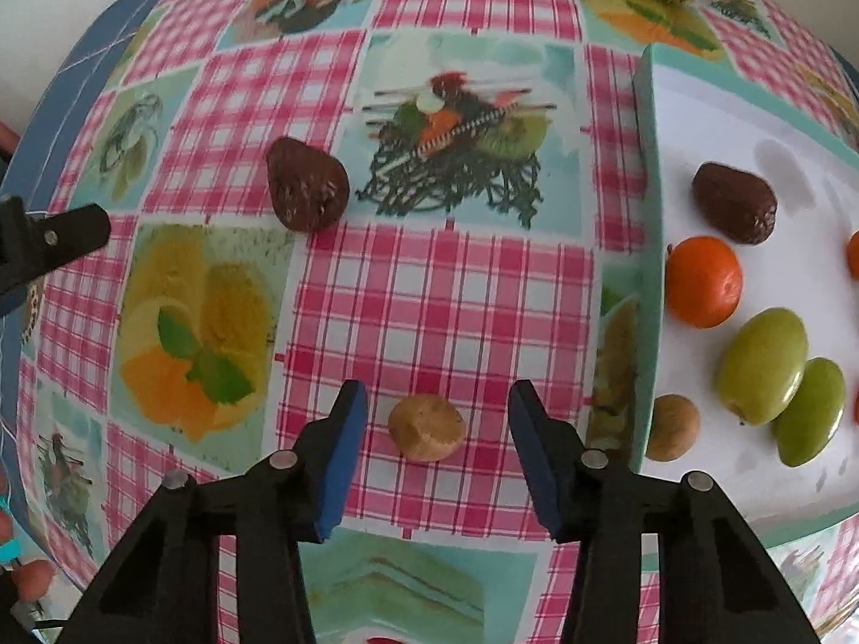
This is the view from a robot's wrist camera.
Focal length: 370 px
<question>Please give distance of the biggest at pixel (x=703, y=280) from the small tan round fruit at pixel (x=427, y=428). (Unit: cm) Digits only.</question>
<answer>11.0</answer>
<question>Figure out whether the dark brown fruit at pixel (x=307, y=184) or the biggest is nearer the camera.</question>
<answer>biggest</answer>
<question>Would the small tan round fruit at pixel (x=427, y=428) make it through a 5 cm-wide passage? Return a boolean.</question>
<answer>True</answer>
